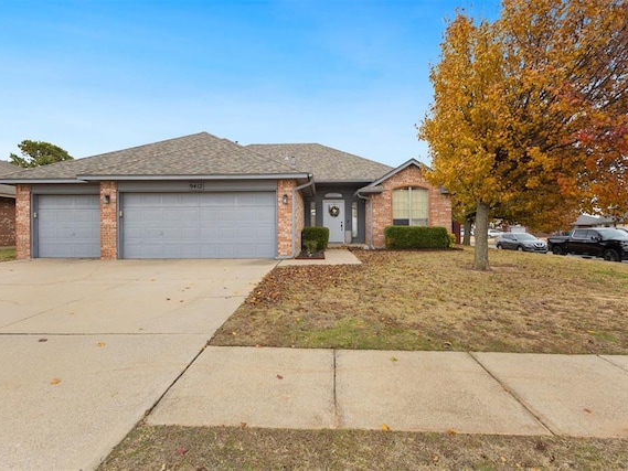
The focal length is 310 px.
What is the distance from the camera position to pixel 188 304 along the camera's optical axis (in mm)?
5411

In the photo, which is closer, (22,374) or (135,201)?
(22,374)

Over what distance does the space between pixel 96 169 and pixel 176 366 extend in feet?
38.7

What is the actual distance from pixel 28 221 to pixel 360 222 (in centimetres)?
1476

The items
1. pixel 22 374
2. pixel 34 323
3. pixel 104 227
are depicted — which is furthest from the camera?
pixel 104 227

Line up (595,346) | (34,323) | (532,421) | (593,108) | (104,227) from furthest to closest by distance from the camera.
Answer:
(104,227)
(593,108)
(34,323)
(595,346)
(532,421)

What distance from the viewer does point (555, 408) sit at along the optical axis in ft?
7.91

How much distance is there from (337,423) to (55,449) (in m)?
1.78

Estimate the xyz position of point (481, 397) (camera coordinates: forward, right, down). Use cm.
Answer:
(255, 136, 131)

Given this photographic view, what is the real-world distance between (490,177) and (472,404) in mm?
7089

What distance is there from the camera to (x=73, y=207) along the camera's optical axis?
40.3ft

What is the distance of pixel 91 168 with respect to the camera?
39.9 feet

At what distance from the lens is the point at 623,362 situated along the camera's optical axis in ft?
10.7

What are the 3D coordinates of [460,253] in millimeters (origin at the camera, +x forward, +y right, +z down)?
(13849, 6466, 770)

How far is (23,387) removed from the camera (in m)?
2.68

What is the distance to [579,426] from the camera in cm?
220

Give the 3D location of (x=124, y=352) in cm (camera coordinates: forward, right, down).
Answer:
(342, -208, 128)

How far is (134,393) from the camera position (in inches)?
102

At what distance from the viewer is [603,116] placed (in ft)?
21.4

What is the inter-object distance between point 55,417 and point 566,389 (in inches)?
160

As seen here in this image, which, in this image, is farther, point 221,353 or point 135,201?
point 135,201

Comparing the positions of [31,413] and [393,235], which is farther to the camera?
[393,235]

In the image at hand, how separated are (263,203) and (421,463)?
10.5 meters
